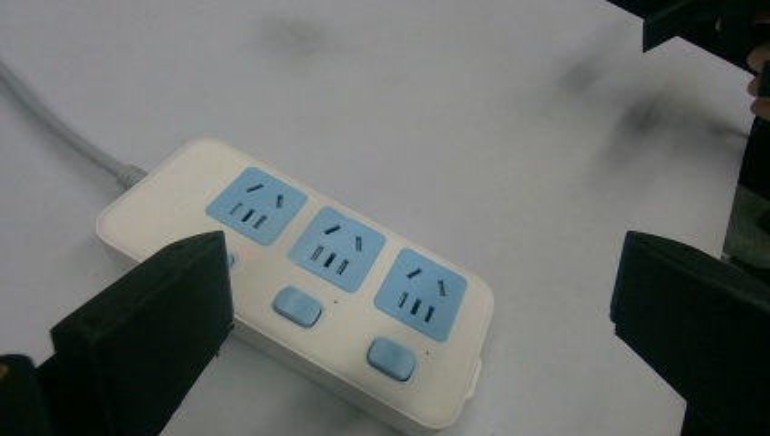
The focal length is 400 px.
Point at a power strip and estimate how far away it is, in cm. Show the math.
Position in the image: (369, 315)
Edges: (139, 184), (477, 376)
Apparent span = sqrt((477 - 139)^2 + (376 - 184)^2) = 389 px
Real span: about 16.7 cm
Depth = focal length * real span / apparent span = 400 * 16.7 / 389 = 17.2 cm
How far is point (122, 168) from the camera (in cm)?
19.5
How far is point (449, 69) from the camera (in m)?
0.327
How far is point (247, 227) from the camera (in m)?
0.173
